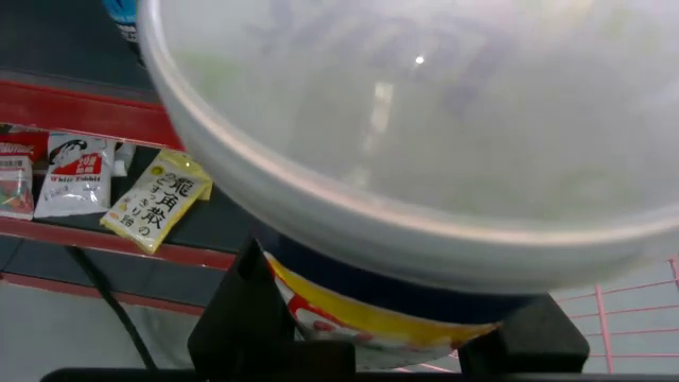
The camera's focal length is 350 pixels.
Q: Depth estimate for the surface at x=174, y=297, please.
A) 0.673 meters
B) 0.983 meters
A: B
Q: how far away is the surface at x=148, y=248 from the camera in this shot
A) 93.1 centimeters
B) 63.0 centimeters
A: B
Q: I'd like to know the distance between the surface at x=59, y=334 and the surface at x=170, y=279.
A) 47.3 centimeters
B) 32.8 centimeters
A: B
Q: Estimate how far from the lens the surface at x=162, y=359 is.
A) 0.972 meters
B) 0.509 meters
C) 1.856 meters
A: A
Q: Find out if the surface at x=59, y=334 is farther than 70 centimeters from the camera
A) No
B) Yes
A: B
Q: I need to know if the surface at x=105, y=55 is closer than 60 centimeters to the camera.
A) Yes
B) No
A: A
